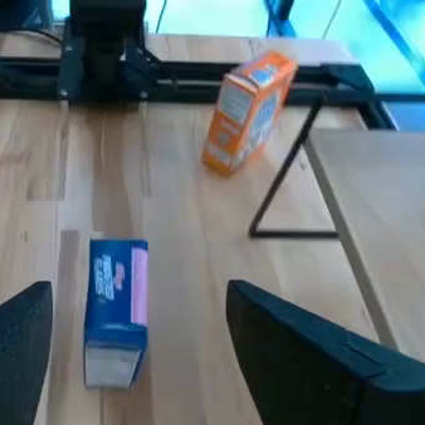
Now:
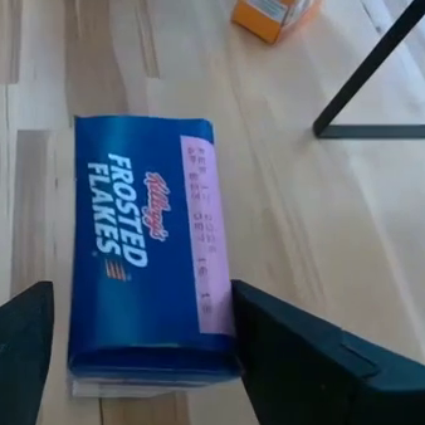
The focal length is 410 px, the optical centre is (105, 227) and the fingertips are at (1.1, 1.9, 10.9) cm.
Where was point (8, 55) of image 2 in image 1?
[57, 183]
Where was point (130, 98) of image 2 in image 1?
[132, 211]
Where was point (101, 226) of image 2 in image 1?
[97, 284]
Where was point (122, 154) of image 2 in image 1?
[107, 254]
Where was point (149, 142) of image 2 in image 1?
[119, 251]
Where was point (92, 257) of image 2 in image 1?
[93, 295]
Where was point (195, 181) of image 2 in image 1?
[136, 268]
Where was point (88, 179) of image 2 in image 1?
[94, 265]
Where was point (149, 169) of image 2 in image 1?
[118, 261]
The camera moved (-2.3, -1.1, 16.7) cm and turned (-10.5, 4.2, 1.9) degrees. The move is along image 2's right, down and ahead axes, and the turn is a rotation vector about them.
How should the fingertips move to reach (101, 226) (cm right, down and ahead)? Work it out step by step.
In image 1: (97, 284)
Lens distortion: small
Corrected for the turn = (97, 284) rotated by (10.5, -4.2, -1.9) degrees = (68, 209)
Shift in x = 68 − 101 = -33 px
Pixels from centre = 68 − 105 = -37 px
Depth = (focal length × move right − pixels from centre × move ahead) ÷ shift = (410 × (-2.3) − (-37) × 16.7) ÷ (-33) = (-943 − (-617.9)) ÷ (-33) = -325.1 ÷ (-33) = 9.9 cm
Right of the camera = (x − centre x) × depth ÷ focal length = (101 − 105) × 9.9 ÷ 410 = -0.1 cm
Down from the camera = (y − centre y) × depth ÷ focal length = (226 − 227) × 9.9 ÷ 410 = 0.0 cm
From the fingertips = (right, down, depth) − fingertips = (-0.1, 0.0, 9.9) − (1.1, 1.9, 10.9) = (-1.2, -1.9, -1.0) cm
Is that point where the fingertips would close? no
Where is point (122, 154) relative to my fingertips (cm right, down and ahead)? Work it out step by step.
In image 1: (107, 254)
Lens distortion: small
Corrected for the turn = (107, 254) rotated by (10.5, -4.2, -1.9) degrees = (76, 179)
Shift in x = 76 − 122 = -46 px
Pixels from centre = 76 − 105 = -29 px
Depth = (focal length × move right − pixels from centre × move ahead) ÷ shift = (410 × (-2.3) − (-29) × 16.7) ÷ (-46) = (-943 − (-484.3)) ÷ (-46) = -458.7 ÷ (-46) = 10.0 cm
Right of the camera = (x − centre x) × depth ÷ focal length = (122 − 105) × 10.0 ÷ 410 = 0.4 cm
Down from the camera = (y − centre y) × depth ÷ focal length = (154 − 227) × 10.0 ÷ 410 = -1.8 cm
From the fingertips = (right, down, depth) − fingertips = (0.4, -1.8, 10.0) − (1.1, 1.9, 10.9) = (-0.7, -3.7, -0.9) cm
Is that point where the fingertips would close? no
